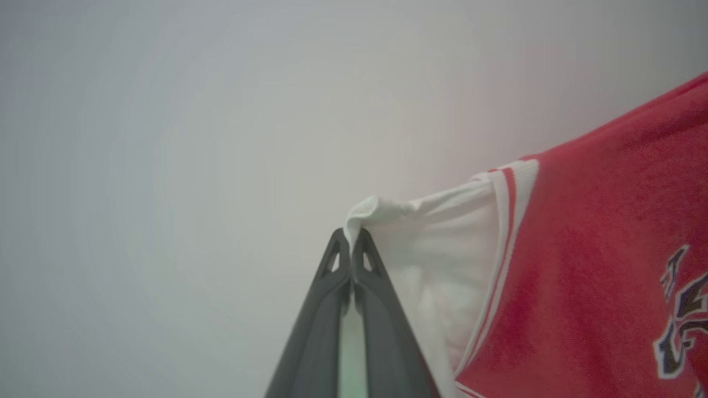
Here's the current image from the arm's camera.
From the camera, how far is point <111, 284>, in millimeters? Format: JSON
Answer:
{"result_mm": 250}
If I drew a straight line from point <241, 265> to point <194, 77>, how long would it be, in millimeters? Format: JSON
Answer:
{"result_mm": 167}
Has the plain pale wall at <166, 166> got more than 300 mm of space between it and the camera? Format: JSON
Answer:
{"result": false}
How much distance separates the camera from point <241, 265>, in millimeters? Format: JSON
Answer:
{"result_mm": 249}
